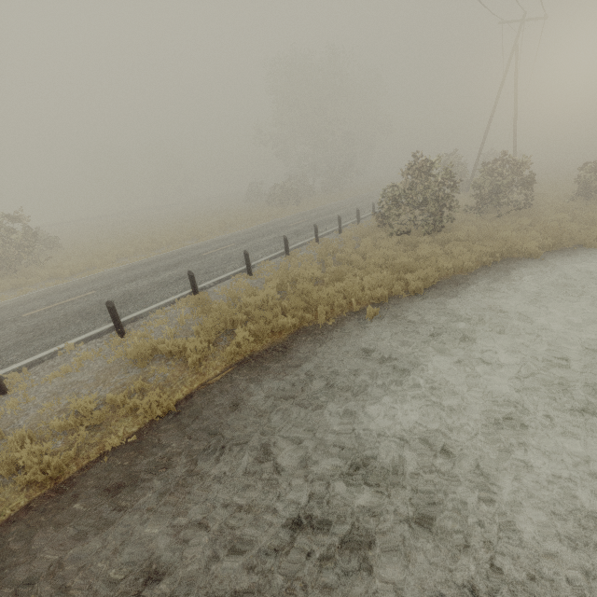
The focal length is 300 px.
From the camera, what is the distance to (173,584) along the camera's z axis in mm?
3248

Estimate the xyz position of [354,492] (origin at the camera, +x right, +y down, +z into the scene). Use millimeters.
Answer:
(740, 2582, 3982)

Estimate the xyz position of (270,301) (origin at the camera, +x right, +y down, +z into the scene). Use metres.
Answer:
(-0.78, 0.09, 8.47)

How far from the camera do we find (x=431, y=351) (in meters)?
6.61

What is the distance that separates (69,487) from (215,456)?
2.11 m

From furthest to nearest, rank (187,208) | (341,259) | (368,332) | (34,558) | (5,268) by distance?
(187,208), (5,268), (341,259), (368,332), (34,558)

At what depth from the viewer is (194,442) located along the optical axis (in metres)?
4.93

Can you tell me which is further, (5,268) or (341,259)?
(5,268)

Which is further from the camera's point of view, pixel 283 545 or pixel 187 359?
pixel 187 359

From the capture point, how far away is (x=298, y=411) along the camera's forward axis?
17.5 feet

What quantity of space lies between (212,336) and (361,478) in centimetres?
463

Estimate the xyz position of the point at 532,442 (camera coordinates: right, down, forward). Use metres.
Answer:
(3.43, 2.12, 4.38)

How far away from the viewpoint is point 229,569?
3312mm

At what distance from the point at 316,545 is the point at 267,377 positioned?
320cm

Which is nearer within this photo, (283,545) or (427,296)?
(283,545)

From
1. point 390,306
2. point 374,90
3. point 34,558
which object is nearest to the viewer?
point 34,558

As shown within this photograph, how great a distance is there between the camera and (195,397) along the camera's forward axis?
5926 millimetres

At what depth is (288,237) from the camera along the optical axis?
17125 mm

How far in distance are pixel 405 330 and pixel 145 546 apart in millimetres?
6314

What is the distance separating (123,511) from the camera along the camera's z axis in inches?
158

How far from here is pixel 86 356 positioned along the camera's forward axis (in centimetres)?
732

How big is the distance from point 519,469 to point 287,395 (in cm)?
365
